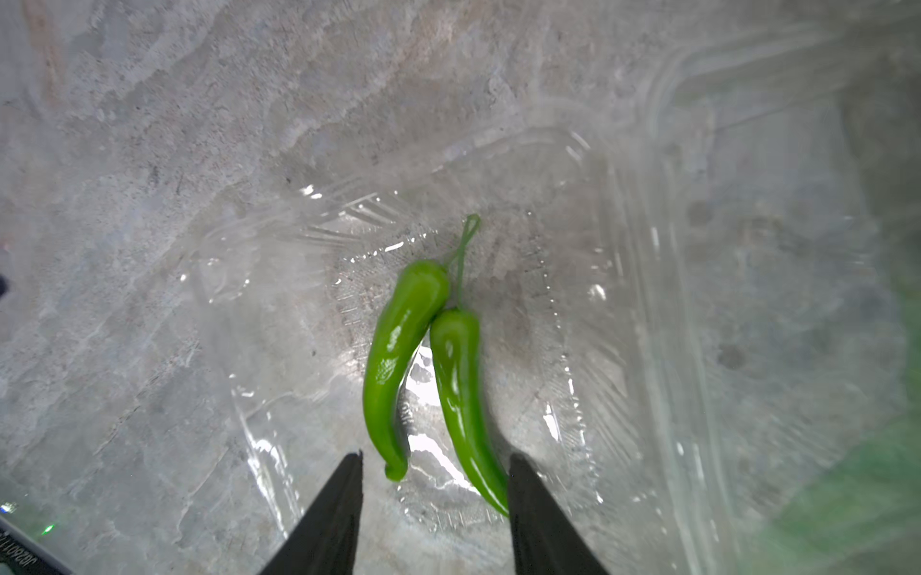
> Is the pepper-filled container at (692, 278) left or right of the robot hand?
Right, judging by the image.
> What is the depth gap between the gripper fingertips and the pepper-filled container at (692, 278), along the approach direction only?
The pepper-filled container at (692, 278) is 5.8 centimeters ahead.
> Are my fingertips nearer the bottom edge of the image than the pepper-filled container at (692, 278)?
Yes.
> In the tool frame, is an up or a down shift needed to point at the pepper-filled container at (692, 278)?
You'd move up.
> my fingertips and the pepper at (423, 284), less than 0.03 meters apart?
no
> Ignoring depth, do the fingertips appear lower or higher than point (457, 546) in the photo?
In the photo, the fingertips appear higher than point (457, 546).
